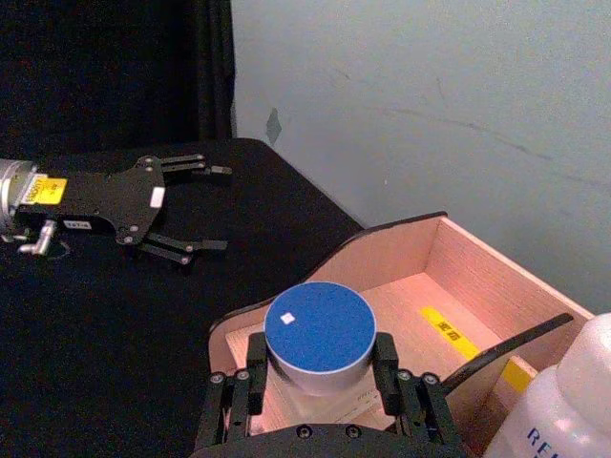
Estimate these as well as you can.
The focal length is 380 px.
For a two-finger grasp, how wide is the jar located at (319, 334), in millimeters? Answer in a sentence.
The real-world width of the jar located at (319, 334) is close to 47mm.

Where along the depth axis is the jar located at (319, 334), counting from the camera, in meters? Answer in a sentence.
The estimated depth of the jar located at (319, 334) from the camera is 0.151m.

